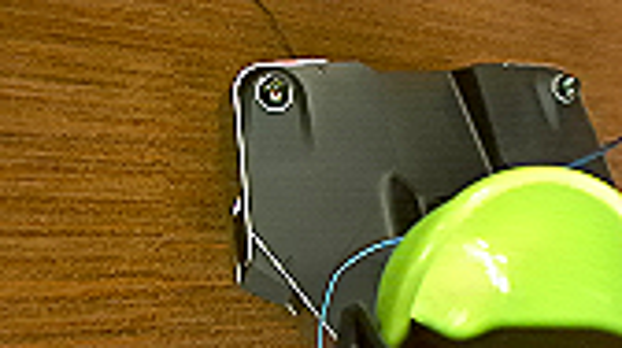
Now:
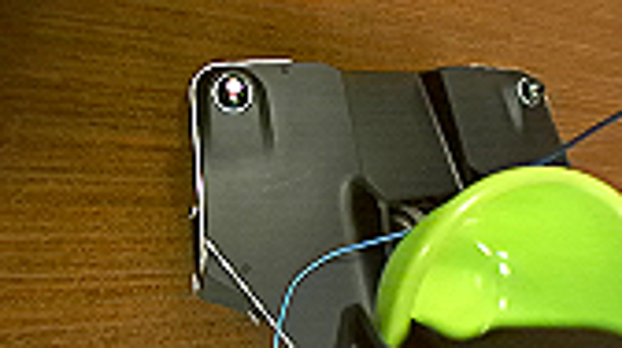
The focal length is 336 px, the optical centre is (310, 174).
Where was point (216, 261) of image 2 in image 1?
[261, 253]
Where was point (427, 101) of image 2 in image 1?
[461, 100]
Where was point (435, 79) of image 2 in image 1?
[468, 76]
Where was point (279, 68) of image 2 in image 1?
[316, 68]
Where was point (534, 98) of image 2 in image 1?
[571, 94]
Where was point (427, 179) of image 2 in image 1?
[461, 176]
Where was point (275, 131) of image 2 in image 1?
[314, 128]
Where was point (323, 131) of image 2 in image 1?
[361, 129]
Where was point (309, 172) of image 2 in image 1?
[347, 168]
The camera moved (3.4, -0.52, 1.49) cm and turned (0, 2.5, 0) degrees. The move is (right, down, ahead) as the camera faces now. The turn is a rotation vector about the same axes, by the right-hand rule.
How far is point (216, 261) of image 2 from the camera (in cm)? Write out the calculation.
Match in image 1: (261, 253)
Lens distortion: small
Without the rotation = (261, 253) rotated by (0, -2.5, 0) degrees = (246, 254)
Disparity in x = 246 - 216 = 30 px
Pixels from centre = 246 - 310 = -64 px
Depth = (focal length × move right - pixels from centre × move ahead) / disparity = (336 × 3.4 - (-64) × 1.49) / 30 = (1142.4 - (-95.36)) / 30 = 1237.76 / 30 = 41.3 cm
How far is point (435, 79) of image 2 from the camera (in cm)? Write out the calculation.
Match in image 1: (468, 76)
Lens distortion: small
Without the rotation = (468, 76) rotated by (0, -2.5, 0) degrees = (450, 78)
Disparity in x = 450 - 435 = 15 px
Pixels from centre = 450 - 310 = 140 px
Depth = (focal length × move right - pixels from centre × move ahead) / disparity = (336 × 3.4 - 140 × 1.49) / 15 = (1142.4 - 208.6) / 15 = 933.8 / 15 = 62.3 cm
